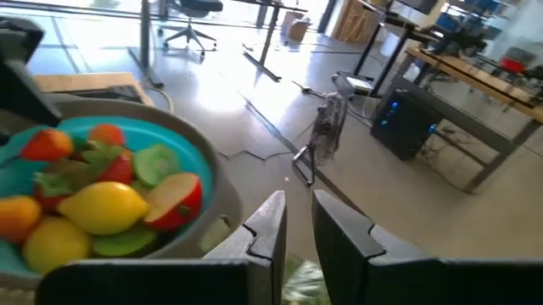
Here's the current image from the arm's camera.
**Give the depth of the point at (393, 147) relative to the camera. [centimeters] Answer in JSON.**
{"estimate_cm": 274.8}

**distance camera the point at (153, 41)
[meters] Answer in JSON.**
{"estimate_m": 3.068}

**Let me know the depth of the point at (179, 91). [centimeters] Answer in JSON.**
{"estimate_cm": 244.9}

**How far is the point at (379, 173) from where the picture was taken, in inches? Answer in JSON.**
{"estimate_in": 93.0}

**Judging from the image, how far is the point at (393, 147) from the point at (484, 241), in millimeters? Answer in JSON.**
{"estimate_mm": 1081}

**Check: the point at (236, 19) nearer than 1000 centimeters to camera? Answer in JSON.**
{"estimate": true}

